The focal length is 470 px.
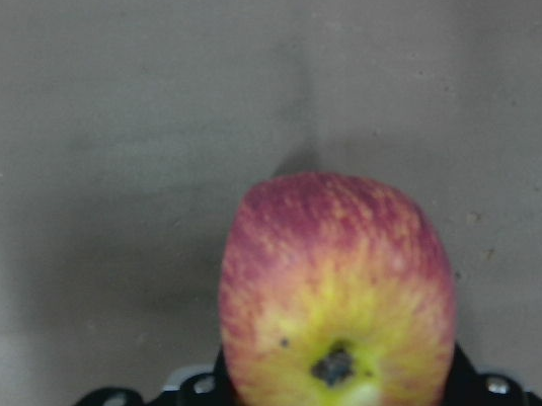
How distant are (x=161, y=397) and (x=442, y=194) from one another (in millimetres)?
102

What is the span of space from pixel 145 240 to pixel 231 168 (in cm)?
3.8

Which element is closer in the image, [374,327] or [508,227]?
[374,327]

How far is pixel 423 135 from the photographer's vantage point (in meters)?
0.147

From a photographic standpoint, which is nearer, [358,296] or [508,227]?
[358,296]

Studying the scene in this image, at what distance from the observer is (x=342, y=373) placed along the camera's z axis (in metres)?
0.104

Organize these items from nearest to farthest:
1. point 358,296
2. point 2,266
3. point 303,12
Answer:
point 358,296 → point 303,12 → point 2,266

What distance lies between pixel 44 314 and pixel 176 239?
0.055m

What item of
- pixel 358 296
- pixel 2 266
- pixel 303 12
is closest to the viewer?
pixel 358 296

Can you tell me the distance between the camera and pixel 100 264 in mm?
163

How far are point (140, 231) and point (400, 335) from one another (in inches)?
3.67

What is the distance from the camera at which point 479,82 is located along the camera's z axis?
142mm

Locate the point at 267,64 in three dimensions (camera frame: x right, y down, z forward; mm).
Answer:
(-1, -43, 144)

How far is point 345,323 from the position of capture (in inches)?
3.99

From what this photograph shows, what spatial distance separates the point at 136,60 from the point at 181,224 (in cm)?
5.4

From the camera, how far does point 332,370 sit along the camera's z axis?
10.4 centimetres

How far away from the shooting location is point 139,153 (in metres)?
0.153

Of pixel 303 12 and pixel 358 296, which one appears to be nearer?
pixel 358 296

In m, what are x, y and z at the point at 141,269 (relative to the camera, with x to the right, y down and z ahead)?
(-0.044, 0.022, 0.163)

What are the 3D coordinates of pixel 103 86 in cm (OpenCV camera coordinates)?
(-5.2, -3.6, 14.9)

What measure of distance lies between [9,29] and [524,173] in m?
0.167

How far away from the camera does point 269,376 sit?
0.104 meters

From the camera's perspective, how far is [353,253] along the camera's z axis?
102 mm
